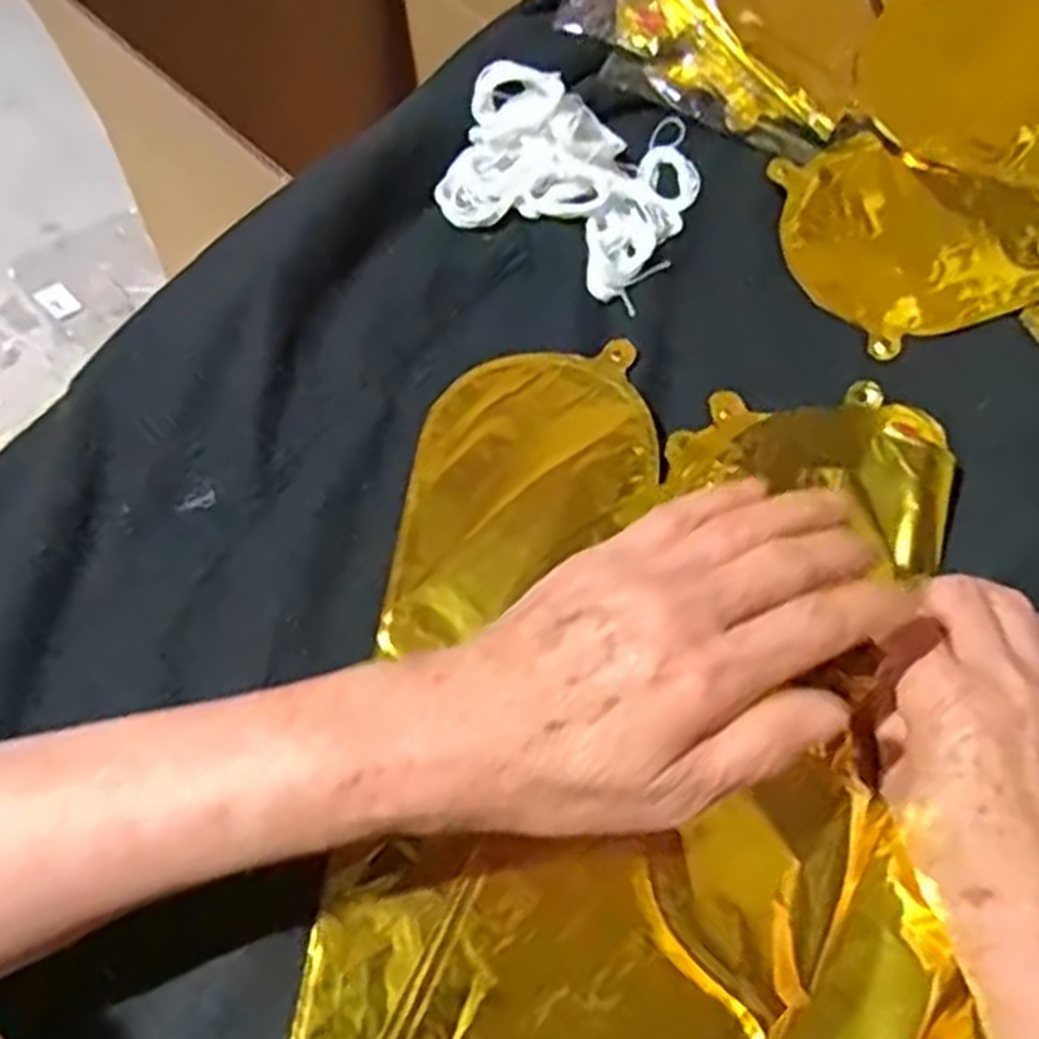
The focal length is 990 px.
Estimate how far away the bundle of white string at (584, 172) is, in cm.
50.1
